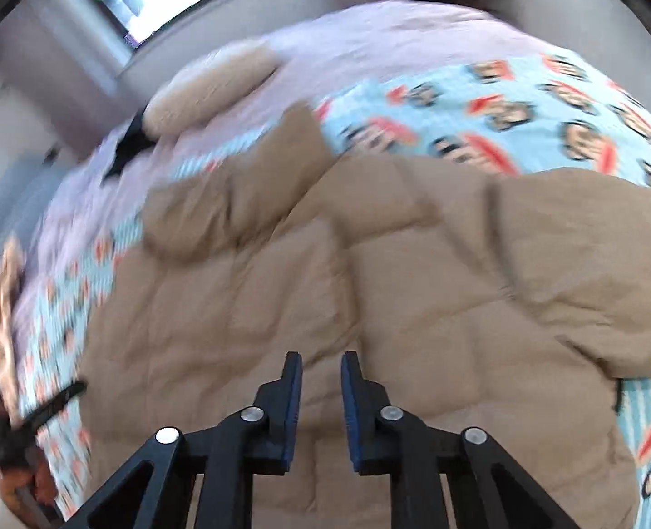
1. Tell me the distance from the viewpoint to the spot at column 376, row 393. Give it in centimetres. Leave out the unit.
8.8
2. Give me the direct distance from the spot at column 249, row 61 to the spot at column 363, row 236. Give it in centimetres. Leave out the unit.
55.0
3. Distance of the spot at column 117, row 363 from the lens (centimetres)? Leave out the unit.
23.2
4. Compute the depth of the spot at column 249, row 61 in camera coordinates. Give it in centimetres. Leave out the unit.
48.3
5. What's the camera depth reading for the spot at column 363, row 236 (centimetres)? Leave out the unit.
20.9
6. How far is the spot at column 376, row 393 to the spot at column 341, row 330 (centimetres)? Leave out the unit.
7.6
